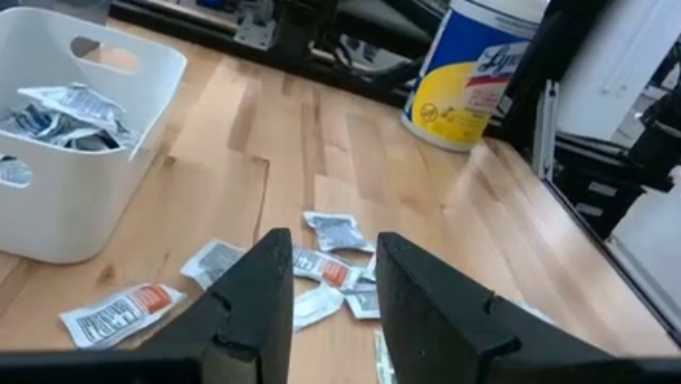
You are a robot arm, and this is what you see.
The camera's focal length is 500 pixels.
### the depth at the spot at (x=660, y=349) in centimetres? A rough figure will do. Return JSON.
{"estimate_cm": 42}

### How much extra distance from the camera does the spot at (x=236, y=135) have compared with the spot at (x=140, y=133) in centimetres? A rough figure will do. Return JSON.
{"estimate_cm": 8}

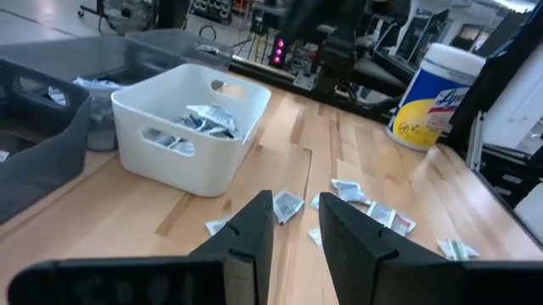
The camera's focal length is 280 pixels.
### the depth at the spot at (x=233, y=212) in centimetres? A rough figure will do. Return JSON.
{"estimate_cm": 29}

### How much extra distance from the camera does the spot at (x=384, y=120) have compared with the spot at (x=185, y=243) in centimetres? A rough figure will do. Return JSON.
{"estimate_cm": 42}

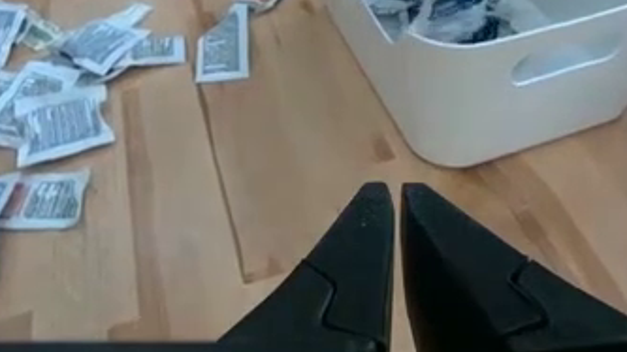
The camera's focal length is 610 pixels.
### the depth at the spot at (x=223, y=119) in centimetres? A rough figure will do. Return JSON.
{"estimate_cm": 34}

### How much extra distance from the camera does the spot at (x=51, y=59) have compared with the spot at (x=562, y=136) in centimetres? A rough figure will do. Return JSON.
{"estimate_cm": 9}

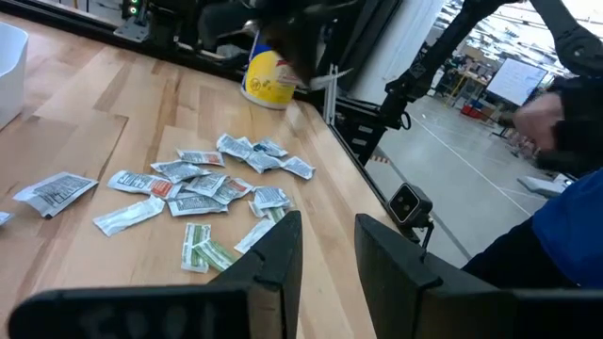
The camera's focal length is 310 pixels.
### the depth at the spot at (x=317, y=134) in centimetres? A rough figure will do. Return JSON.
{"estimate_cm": 58}

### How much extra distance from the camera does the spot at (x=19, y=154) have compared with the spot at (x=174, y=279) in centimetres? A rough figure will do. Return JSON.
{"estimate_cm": 4}

